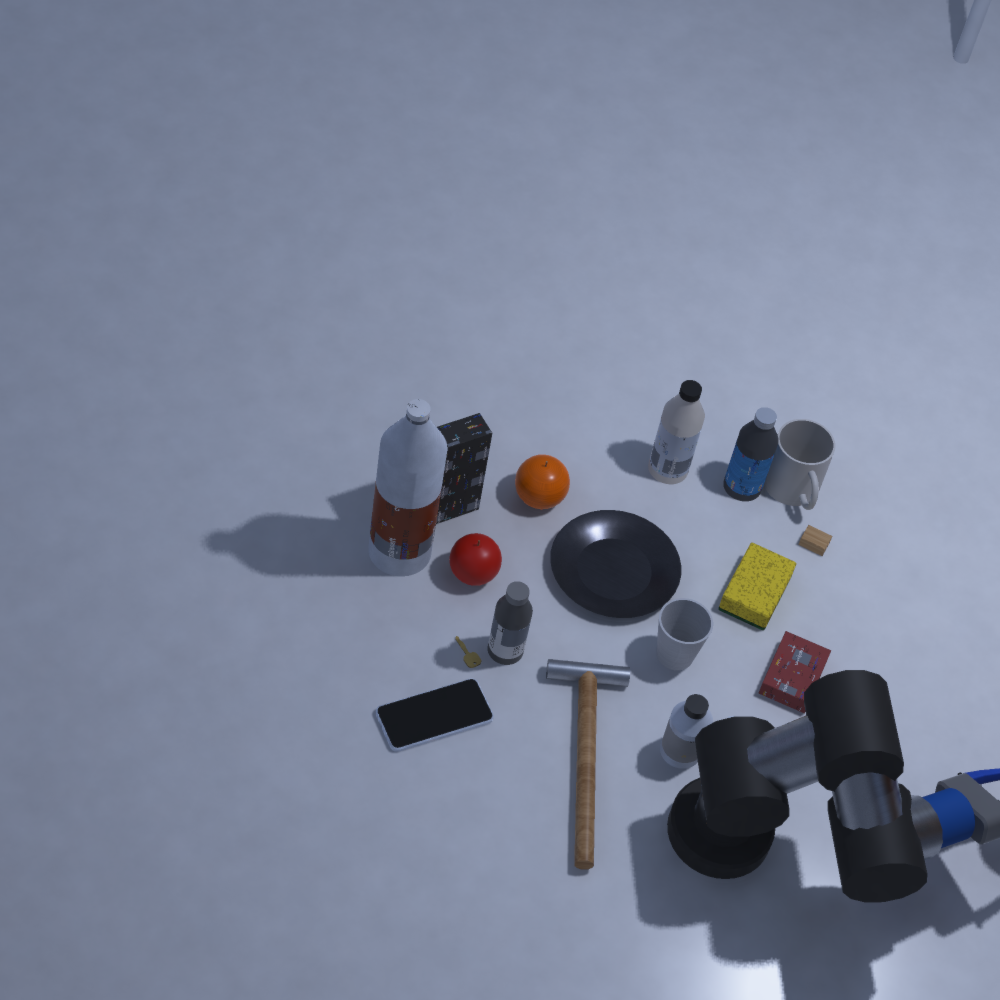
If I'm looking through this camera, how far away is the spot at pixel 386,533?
approx. 9.3 feet
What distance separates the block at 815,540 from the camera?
approx. 9.9 feet
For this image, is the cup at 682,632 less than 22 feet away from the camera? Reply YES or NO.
YES
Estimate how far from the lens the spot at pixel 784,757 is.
approx. 8.4 feet
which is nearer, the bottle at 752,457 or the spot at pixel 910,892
the spot at pixel 910,892
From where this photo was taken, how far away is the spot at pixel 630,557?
approx. 9.8 feet
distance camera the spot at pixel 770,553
approx. 9.7 feet
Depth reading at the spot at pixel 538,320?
approx. 10.6 feet
